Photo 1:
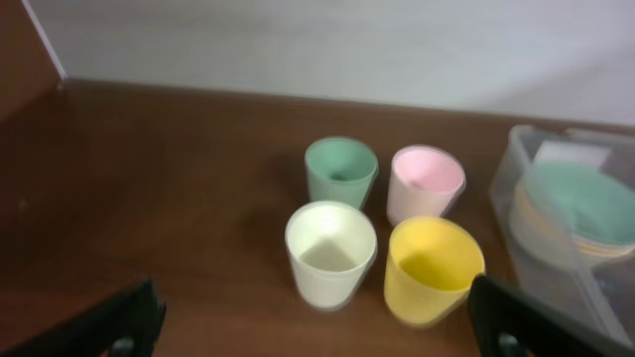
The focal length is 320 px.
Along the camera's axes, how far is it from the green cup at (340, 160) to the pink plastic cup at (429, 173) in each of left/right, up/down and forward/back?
Right by 10.4 cm, down by 1.7 cm, back by 1.0 cm.

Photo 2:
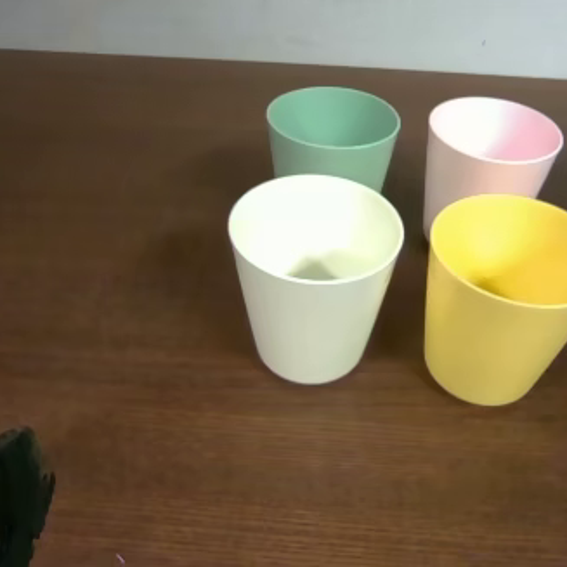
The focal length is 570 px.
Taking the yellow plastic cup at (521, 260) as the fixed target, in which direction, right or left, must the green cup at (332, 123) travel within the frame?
Right.

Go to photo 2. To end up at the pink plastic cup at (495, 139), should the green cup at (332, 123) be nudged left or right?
Right.

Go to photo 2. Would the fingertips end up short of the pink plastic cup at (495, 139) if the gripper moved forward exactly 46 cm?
No.

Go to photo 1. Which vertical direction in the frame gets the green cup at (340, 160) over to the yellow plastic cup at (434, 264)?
Down.

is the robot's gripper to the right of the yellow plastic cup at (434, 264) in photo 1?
No.

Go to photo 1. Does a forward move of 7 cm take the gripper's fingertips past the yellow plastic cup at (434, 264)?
No.

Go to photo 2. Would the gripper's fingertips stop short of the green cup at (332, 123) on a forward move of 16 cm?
Yes.

